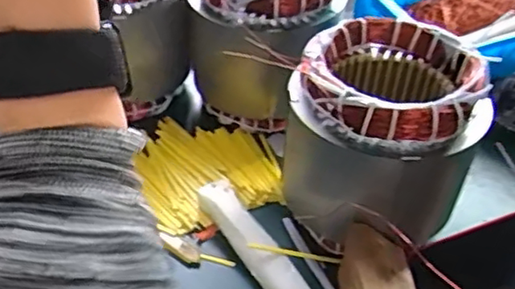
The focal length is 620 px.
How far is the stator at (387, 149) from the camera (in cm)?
53.1
